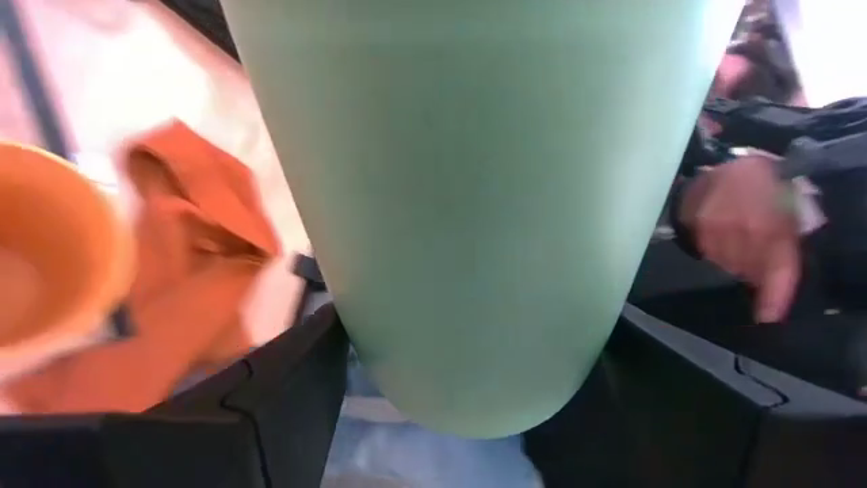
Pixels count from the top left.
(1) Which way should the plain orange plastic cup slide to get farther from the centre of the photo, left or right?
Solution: Left
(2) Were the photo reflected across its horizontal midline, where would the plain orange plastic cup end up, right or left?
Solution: Left
